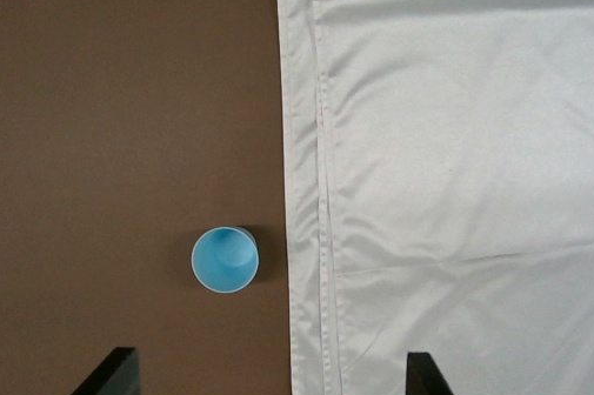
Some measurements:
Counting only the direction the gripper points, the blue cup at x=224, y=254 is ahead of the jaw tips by 436 millimeters.
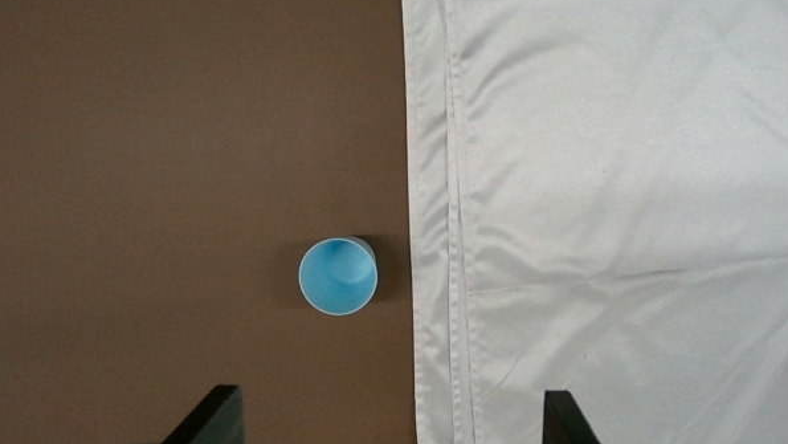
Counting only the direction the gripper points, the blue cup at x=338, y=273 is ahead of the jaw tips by 416 millimeters.
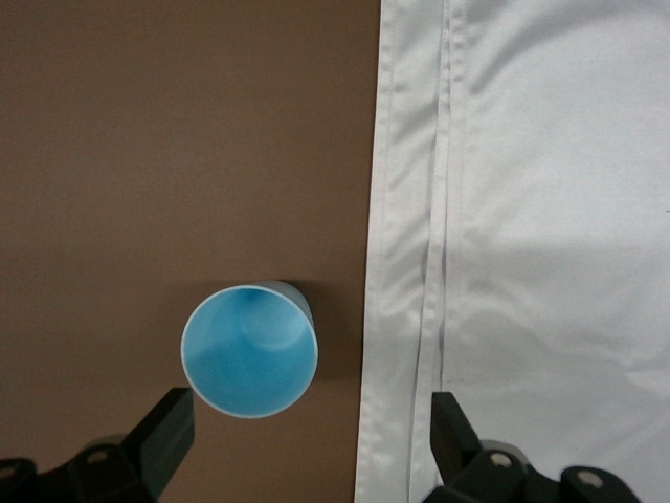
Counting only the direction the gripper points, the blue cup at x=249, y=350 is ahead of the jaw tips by 133 millimeters.
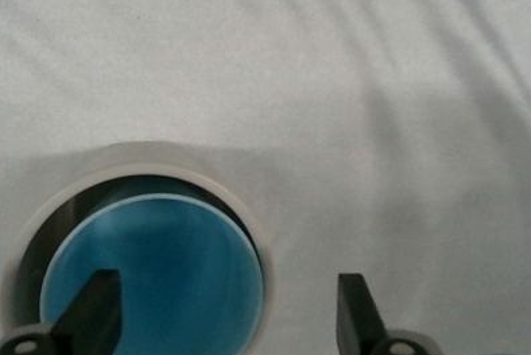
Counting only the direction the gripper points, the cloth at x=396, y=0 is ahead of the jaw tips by 130 millimeters.
